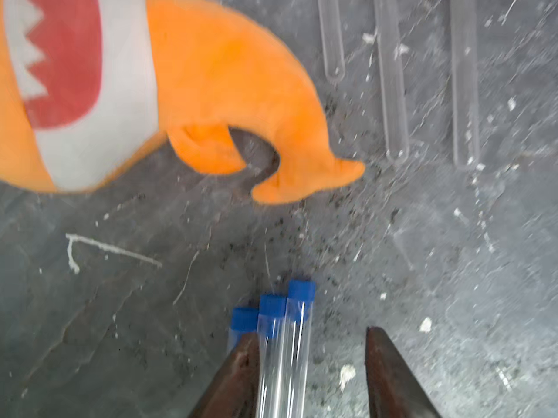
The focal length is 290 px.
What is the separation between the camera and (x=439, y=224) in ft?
0.560

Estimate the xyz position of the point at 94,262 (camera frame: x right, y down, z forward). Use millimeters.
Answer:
(-117, 31, 207)

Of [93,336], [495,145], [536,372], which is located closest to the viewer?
[536,372]

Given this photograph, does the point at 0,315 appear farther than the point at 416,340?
Yes

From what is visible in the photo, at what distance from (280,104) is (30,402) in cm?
21.9

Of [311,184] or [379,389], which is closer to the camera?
[379,389]

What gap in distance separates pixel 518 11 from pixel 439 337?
0.710 feet

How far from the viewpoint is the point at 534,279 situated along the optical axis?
157mm

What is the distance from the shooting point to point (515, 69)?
0.576ft

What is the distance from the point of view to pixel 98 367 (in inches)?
7.67

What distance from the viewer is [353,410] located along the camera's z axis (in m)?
0.165

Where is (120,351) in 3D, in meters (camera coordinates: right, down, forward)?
(-0.093, 0.079, 0.194)

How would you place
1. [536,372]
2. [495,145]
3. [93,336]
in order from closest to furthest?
[536,372], [495,145], [93,336]

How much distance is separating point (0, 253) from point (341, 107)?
0.808 ft

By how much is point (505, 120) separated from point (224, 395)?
21.1 centimetres

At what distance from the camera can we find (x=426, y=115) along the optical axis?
0.597ft

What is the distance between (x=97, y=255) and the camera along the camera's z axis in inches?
8.15

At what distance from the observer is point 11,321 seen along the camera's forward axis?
0.209 meters

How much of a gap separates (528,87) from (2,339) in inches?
14.55

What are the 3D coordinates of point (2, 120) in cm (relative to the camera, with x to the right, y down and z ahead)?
(-12.0, -3.7, 14.0)

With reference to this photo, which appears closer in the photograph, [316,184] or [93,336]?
[316,184]

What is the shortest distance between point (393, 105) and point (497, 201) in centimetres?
8.6

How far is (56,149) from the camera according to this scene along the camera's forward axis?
14.9cm
